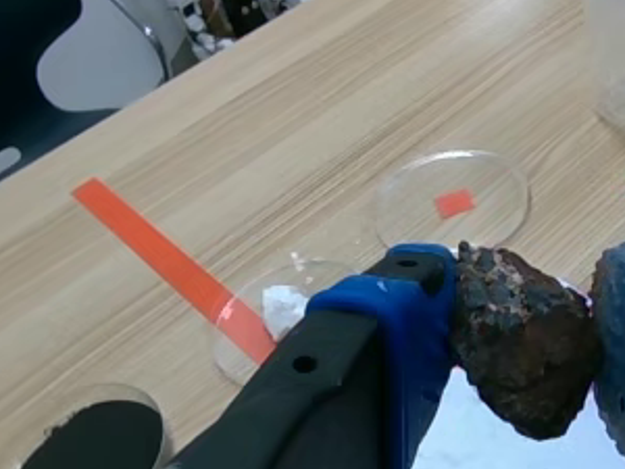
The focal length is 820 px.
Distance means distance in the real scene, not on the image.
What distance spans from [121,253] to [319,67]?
0.699 ft

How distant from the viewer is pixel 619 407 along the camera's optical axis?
0.133 meters

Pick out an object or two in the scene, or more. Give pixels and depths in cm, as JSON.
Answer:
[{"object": "rough dark brown mineral", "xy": [521, 342], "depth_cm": 13.5}]

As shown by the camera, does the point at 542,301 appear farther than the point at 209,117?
No

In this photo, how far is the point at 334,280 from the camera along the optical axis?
46.2cm

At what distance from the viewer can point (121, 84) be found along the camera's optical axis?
2023 mm

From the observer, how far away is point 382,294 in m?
0.120

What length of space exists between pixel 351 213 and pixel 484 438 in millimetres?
185

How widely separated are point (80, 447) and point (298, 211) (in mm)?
185

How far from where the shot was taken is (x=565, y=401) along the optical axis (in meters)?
0.137

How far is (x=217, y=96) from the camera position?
0.649 m

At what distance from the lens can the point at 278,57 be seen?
669 mm

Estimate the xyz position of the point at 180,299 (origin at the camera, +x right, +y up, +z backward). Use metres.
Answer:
(-0.074, -0.038, -0.488)

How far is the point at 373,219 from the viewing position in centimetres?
49.1

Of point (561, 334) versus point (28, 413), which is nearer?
point (561, 334)

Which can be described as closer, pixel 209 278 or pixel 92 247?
pixel 209 278

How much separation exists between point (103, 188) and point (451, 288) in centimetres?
48.6

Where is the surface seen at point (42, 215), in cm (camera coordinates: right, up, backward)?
(-17.9, 1.1, -59.4)
